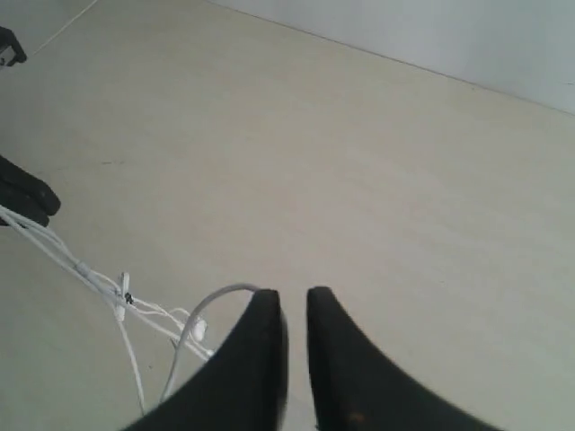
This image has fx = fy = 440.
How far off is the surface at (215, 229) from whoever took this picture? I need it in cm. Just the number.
56.8
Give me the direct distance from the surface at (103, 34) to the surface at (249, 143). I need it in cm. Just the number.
44.1
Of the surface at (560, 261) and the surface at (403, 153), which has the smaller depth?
surface at (560, 261)
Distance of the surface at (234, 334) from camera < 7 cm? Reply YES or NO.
NO.
